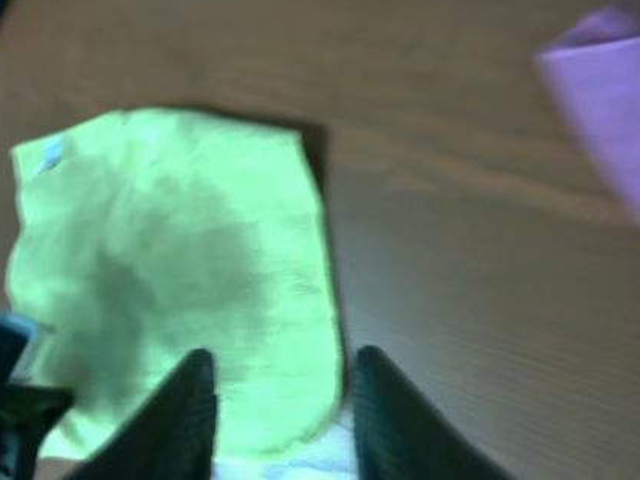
How deep is the cloth near (168,263) relative to the fingertips, in the gripper's pointing direction?
1: 17.2 cm
2: 46.2 cm
3: 28.2 cm
Answer:
3
Relative to the gripper, how far over to the left or right is the cloth near (168,263)?
1: right: 9.3 cm
2: left: 9.3 cm
Answer:
2
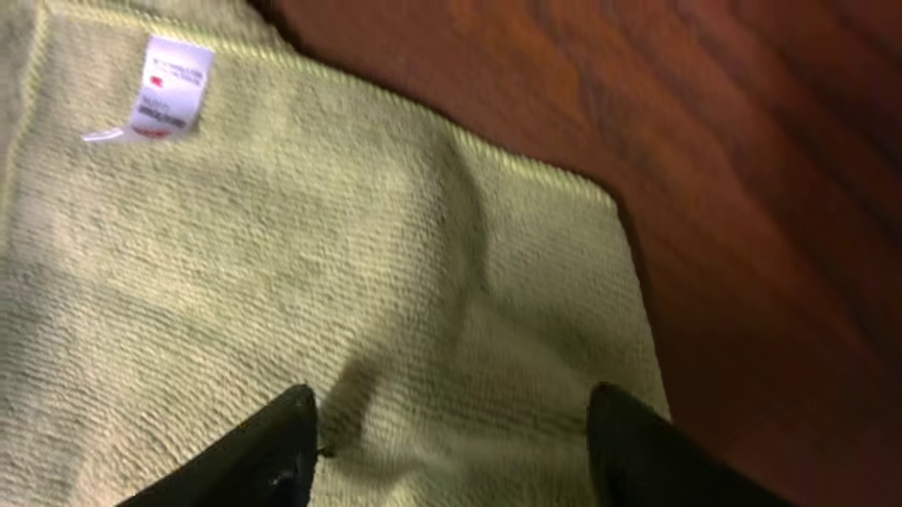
How deep is the cloth near (327,247) relative to the fingertips, in the gripper's pointing direction?
1: 18.7 cm
2: 4.3 cm
3: 9.0 cm
Answer:
2
Relative to the gripper, how far over to the left or right is the cloth near (327,247)?
1: left: 3.3 cm
2: right: 3.3 cm
Answer:
1
